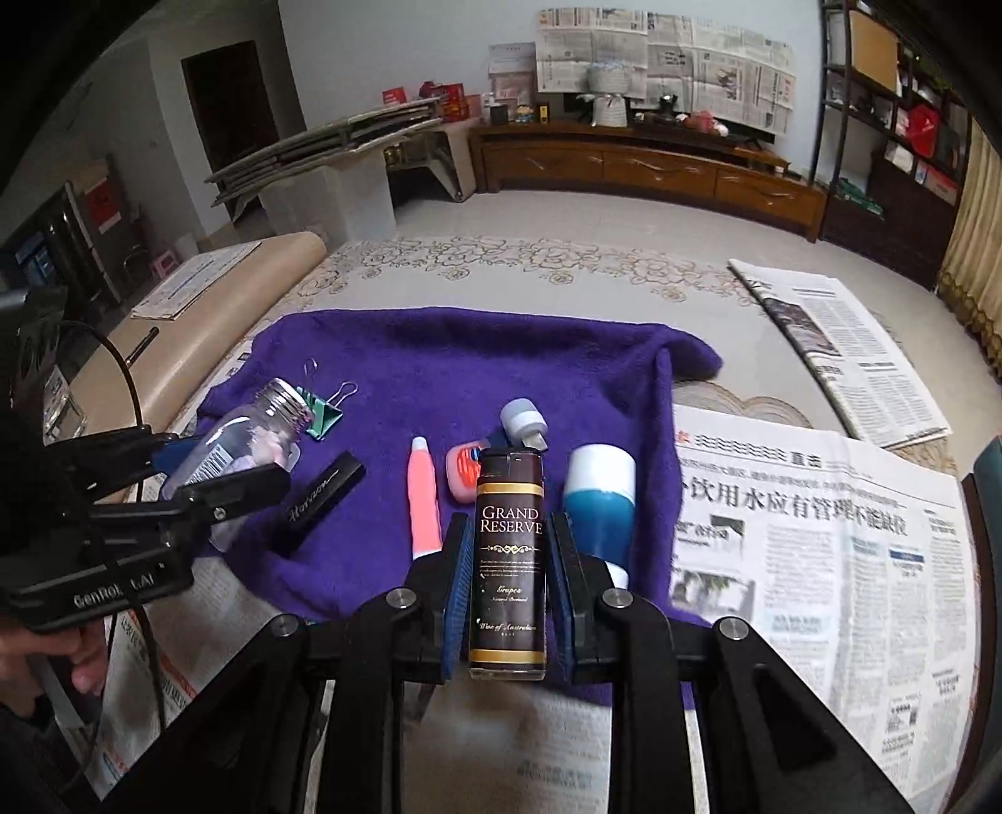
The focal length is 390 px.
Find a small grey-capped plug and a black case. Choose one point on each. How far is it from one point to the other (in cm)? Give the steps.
Small grey-capped plug: pixel (525, 423), depth ≈ 21.8 cm
Black case: pixel (326, 495), depth ≈ 21.3 cm
Offset across the image ≈ 12.7 cm
Depth offset = 21.8 − 21.3 = 0.5 cm
Total distance = √(offset across the image² + depth offset²) = √(12.7² + 0.5²) = 12.7 cm
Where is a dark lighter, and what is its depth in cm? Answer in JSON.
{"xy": [509, 564], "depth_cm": 11.1}
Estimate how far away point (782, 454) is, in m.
0.210
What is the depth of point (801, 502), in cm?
18.8
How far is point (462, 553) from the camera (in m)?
0.100
